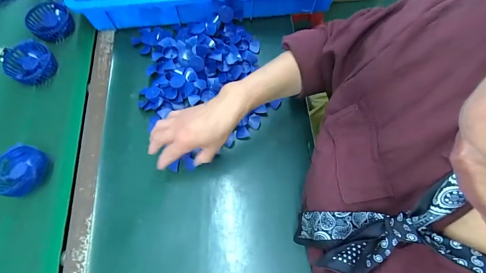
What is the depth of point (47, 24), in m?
0.554
